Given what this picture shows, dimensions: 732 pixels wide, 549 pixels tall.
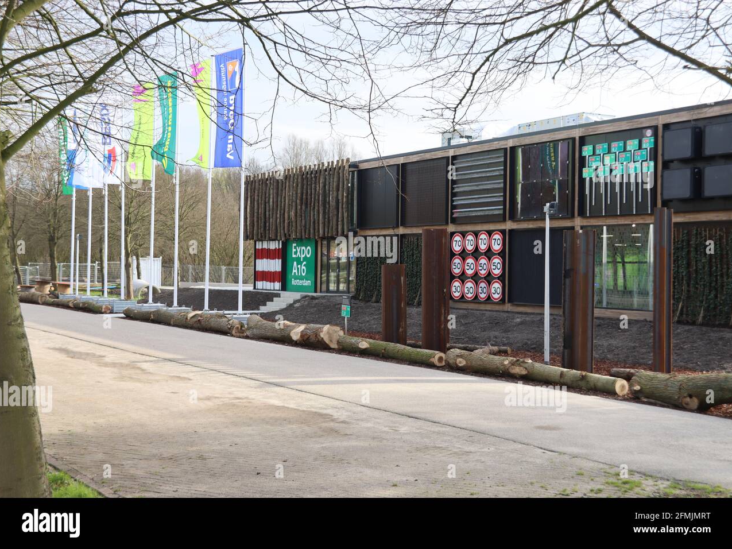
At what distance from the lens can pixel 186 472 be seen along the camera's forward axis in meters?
6.36

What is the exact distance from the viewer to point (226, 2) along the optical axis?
5774 mm

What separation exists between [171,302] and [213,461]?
104 ft

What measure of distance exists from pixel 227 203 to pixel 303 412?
52.9m

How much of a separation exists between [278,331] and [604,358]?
28.1ft

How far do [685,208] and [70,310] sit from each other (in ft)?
85.7

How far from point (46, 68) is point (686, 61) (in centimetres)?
750

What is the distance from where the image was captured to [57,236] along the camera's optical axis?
4682 centimetres

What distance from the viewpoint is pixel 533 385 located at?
42.1 ft

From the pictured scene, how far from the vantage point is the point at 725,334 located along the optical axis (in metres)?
17.1

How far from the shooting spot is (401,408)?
1005 cm

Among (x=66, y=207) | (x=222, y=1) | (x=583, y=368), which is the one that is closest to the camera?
(x=222, y=1)

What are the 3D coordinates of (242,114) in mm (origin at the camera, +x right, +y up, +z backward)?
(-1176, 1523, -6696)

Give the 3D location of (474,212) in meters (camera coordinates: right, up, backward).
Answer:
(3.88, 2.23, -25.15)

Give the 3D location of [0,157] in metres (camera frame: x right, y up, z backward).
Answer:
(-2.78, 0.89, -5.36)

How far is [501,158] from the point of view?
24.2m

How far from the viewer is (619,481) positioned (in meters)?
6.35

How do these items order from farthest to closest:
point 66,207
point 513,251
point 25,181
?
point 66,207 → point 513,251 → point 25,181

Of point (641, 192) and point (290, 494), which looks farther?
point (641, 192)

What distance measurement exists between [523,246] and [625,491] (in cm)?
1780

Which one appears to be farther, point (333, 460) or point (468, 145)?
point (468, 145)

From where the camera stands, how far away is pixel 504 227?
24.0 metres

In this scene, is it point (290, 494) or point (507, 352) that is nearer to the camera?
point (290, 494)
